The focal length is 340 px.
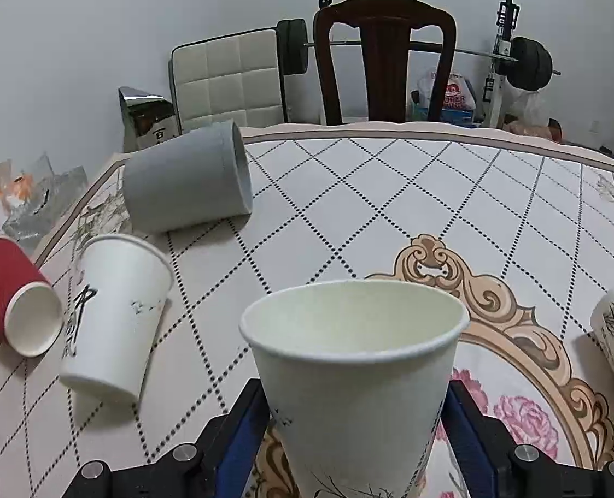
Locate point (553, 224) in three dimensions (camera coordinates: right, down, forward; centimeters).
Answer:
(22.9, -3.2, 25.7)

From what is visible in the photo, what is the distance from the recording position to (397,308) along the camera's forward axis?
13.4cm

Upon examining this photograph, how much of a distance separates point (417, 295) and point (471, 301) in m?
0.100

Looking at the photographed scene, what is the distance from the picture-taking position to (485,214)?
0.272 meters

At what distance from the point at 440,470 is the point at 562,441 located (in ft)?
0.250

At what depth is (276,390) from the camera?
0.087 meters

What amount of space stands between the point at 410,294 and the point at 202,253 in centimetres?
18.9

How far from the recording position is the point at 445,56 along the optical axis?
0.855 metres

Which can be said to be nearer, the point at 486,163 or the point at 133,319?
the point at 133,319

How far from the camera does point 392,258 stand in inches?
9.51

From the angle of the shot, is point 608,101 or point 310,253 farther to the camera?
point 608,101

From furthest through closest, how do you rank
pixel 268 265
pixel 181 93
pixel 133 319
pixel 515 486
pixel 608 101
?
pixel 608 101, pixel 181 93, pixel 268 265, pixel 133 319, pixel 515 486

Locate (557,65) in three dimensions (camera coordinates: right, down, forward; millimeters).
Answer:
(1611, -1365, 1581)

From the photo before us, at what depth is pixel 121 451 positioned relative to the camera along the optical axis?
0.153m

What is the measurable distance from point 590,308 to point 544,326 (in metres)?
0.054

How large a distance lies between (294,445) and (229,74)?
3.960 ft

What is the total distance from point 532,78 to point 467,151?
1.613 metres

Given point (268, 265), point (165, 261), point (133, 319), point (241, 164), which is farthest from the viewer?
point (241, 164)

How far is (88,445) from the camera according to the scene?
15.6 cm

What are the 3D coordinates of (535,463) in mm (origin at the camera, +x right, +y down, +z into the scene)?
(51, 48, 52)

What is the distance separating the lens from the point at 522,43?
1.301m

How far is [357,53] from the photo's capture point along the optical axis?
180.1cm
